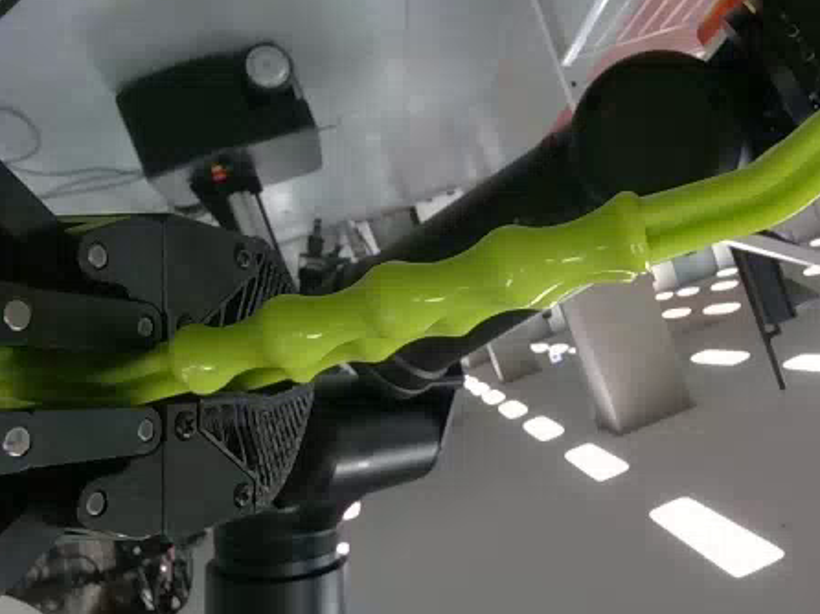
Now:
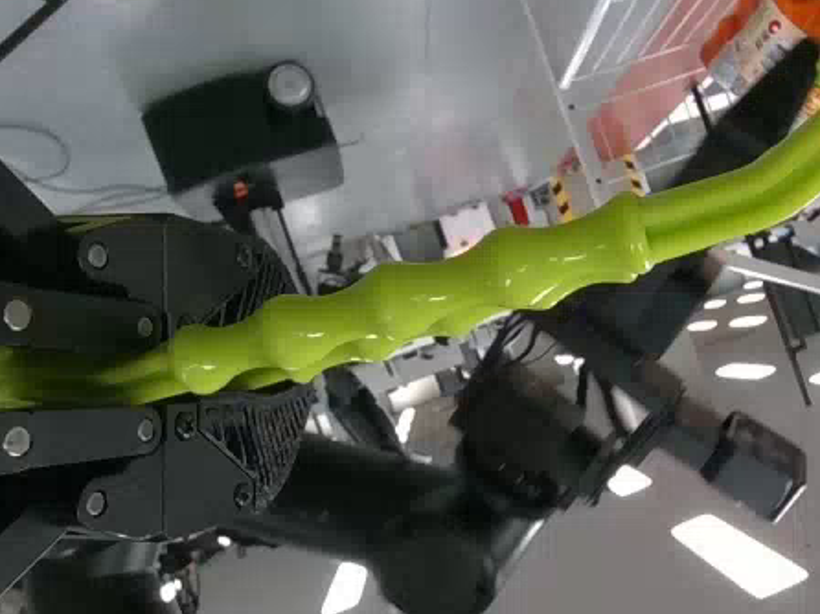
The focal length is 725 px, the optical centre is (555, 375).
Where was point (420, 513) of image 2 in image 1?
moved
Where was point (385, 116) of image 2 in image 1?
[362, 100]
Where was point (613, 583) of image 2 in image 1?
[593, 566]
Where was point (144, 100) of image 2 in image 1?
[117, 81]
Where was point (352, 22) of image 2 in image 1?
[330, 4]
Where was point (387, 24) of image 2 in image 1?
[365, 7]
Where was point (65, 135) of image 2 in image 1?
[34, 116]
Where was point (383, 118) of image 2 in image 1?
[360, 102]
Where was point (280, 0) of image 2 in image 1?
out of view
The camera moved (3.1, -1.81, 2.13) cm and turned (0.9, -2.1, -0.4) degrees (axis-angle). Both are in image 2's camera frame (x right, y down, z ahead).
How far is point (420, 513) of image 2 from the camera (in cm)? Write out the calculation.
In image 1: it moved, so can't triangulate
Estimated depth ~ 39.7 cm
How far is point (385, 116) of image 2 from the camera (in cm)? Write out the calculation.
In image 1: (362, 100)
Lens distortion: small
With the camera's turn undone = (362, 100) rotated by (-0.9, 2.1, 0.4) degrees = (393, 114)
Disparity in x = 393 - 385 = 8 px, too small to triangulate
Estimated depth ~ 335.5 cm
